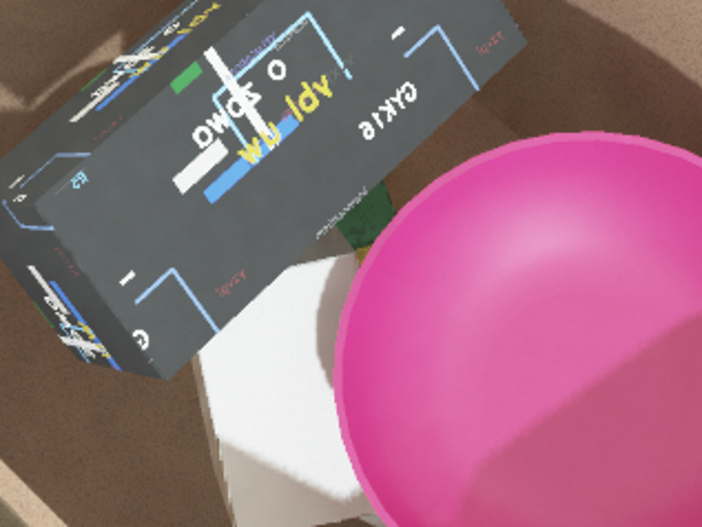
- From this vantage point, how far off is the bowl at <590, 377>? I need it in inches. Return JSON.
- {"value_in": 28.1}
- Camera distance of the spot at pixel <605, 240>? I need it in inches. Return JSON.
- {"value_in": 28.3}
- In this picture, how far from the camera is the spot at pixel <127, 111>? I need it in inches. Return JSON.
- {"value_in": 25.3}
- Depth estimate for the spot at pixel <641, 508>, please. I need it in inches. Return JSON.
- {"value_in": 27.6}
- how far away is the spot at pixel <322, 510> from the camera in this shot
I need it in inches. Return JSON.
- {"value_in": 28.9}
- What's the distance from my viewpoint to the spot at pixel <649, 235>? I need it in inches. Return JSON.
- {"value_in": 28.2}
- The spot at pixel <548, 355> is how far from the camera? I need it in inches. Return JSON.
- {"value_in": 28.3}
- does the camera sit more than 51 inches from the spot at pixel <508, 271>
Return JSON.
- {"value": false}
